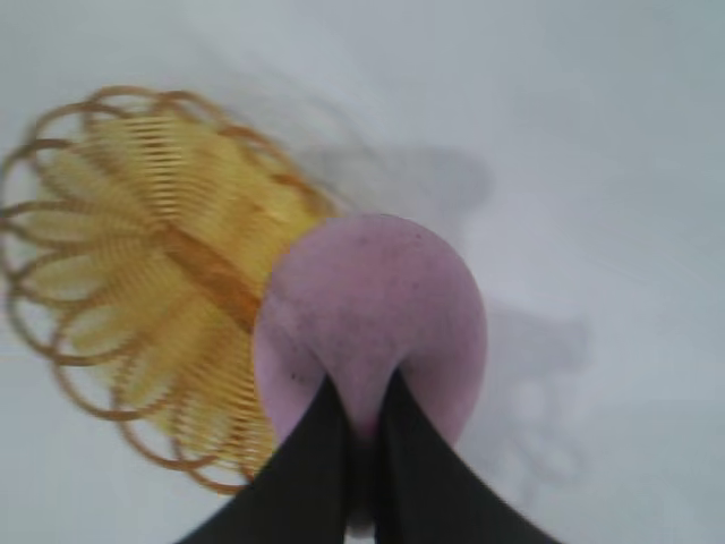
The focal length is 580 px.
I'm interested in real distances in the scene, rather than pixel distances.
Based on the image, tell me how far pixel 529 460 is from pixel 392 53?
180 mm

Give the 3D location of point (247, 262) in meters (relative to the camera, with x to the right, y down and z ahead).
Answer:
(-0.048, 0.001, 0.234)

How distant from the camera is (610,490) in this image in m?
0.24

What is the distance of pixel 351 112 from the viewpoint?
244mm

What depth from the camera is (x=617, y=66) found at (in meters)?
0.24

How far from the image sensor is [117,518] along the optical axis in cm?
25.3

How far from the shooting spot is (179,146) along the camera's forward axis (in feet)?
0.78

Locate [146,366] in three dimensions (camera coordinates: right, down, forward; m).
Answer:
(-0.088, 0.043, 0.234)

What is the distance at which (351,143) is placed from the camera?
244 millimetres

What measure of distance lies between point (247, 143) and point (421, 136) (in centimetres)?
7.3

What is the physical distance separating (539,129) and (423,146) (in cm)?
4.9

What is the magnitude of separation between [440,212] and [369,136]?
0.04 meters

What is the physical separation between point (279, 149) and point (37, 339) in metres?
0.12

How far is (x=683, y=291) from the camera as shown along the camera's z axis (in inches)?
9.65

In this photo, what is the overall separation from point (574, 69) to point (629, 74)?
2.3 cm

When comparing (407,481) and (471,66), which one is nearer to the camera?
(407,481)

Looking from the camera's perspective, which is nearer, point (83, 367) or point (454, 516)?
point (454, 516)

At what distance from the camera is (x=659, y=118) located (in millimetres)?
245

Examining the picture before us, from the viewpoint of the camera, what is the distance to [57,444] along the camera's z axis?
25.3 centimetres

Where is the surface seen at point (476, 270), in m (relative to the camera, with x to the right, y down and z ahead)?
(0.046, 0.004, 0.244)

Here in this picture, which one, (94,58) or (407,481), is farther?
(94,58)
